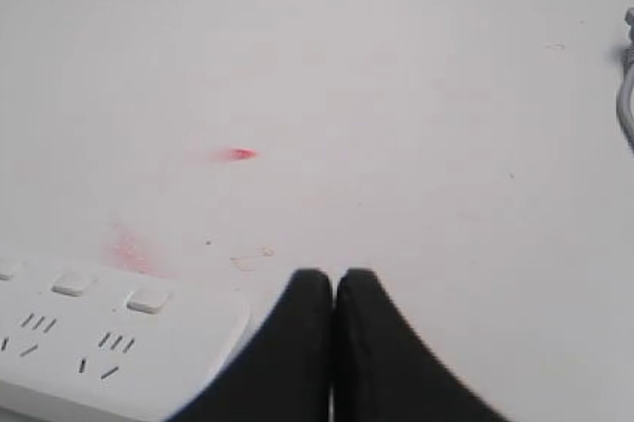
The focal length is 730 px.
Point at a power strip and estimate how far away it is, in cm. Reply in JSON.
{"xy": [29, 327], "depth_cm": 32.9}
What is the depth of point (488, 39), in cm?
57.8
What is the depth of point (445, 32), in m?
0.598
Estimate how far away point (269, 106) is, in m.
0.527
